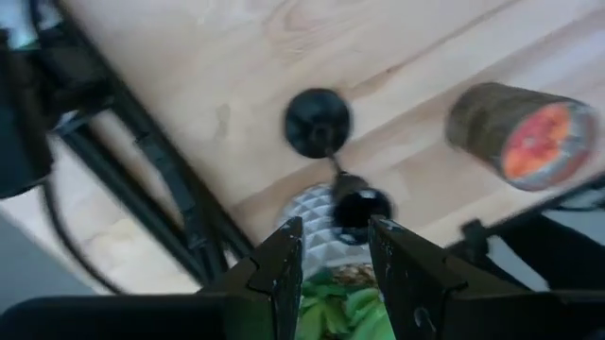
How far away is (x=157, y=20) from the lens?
258 mm

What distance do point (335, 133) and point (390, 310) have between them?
0.23 m

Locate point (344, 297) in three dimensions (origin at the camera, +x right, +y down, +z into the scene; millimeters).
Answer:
(28, 87, 216)

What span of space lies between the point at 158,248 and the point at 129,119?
0.16m

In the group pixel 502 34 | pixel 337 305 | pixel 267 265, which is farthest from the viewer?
pixel 502 34

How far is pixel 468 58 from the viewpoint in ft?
0.95

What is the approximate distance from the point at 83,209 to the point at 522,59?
0.47 metres

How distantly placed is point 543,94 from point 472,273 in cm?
24.4

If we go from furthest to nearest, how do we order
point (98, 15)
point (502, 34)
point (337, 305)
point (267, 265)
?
point (502, 34), point (98, 15), point (337, 305), point (267, 265)

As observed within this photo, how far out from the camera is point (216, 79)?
0.926 feet

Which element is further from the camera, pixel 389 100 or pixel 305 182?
pixel 305 182

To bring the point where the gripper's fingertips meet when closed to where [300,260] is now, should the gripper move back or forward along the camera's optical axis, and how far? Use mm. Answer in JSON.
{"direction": "back", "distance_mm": 18}

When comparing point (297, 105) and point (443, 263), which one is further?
point (297, 105)

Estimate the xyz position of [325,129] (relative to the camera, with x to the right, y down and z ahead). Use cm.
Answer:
(2.0, -4.3, 29.9)

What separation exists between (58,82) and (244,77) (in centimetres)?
14.2

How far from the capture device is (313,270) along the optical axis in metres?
0.22

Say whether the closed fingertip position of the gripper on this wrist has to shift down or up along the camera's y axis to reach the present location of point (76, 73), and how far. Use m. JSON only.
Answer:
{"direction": "up", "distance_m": 0.085}

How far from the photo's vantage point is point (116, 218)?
13.04 inches

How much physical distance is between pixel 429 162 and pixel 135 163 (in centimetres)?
30.9

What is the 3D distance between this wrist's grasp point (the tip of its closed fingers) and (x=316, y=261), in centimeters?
12.2

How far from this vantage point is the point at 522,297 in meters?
0.04

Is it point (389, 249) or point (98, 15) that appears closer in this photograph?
point (389, 249)

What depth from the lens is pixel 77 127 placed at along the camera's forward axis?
0.894 ft

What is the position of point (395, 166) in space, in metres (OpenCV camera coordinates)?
(0.099, -0.008, 0.335)

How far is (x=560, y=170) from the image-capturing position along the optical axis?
249 mm

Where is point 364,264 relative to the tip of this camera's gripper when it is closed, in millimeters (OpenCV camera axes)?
(34, 48, 116)

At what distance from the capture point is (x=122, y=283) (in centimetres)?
37.9
